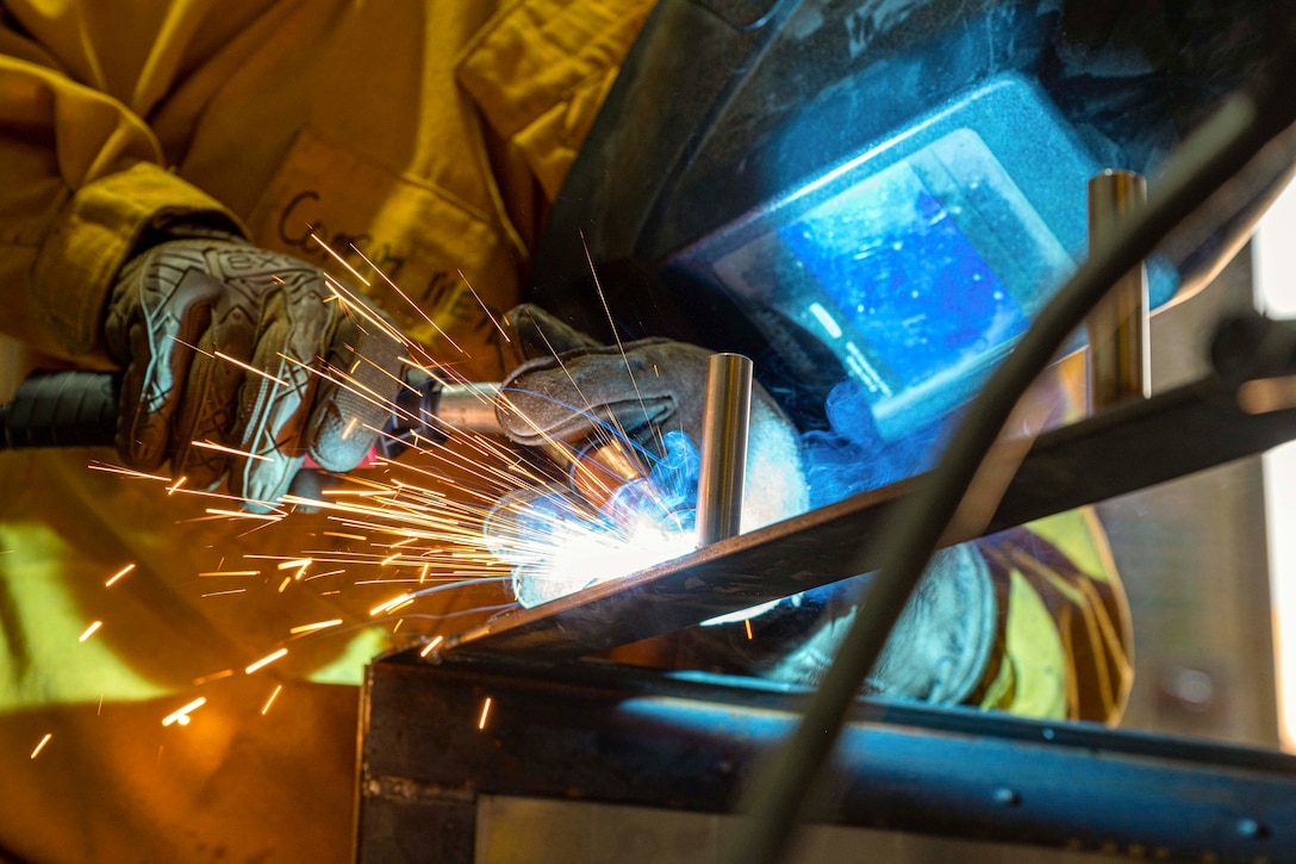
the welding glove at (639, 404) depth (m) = 0.583
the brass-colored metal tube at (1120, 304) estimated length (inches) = 2.9
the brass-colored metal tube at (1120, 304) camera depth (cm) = 42.4
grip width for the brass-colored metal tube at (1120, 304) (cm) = 1.9
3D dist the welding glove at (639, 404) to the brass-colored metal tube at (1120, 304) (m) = 0.223
